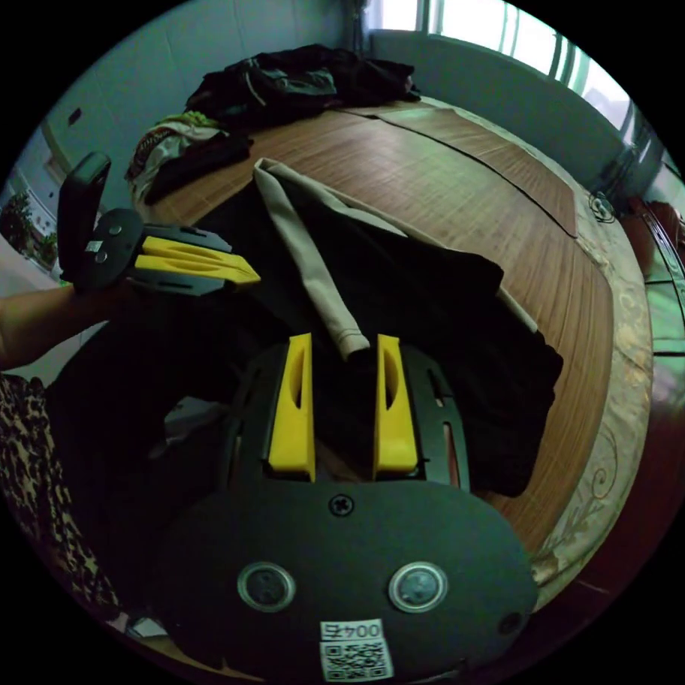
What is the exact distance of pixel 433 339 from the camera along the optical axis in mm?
209

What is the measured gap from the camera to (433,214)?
291 mm

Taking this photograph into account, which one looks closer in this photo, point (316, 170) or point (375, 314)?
point (375, 314)

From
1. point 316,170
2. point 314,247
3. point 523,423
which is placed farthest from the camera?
point 316,170

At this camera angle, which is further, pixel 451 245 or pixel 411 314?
pixel 451 245

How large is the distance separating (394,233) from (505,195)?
397mm

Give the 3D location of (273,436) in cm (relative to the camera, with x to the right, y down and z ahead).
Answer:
(-2.4, 3.2, 6.6)

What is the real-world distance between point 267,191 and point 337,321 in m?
0.25

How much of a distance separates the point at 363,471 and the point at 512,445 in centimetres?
14.8

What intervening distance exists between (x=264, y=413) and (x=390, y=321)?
0.564 feet

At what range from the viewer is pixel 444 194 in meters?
0.31

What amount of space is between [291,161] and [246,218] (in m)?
0.23

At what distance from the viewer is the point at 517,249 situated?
0.27 m

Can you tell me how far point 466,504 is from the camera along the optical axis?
0.131ft

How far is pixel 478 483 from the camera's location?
5.59 inches

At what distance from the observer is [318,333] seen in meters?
0.21

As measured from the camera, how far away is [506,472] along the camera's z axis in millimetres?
132

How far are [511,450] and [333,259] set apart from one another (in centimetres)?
28.0

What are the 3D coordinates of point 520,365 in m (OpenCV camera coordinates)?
(0.189, 0.023, 0.171)

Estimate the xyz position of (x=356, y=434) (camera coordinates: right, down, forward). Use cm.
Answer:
(1.2, 8.3, 17.8)

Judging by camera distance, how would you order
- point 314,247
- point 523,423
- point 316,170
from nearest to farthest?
point 523,423 < point 314,247 < point 316,170

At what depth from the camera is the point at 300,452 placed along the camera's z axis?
0.203ft

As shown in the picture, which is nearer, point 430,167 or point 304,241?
point 304,241
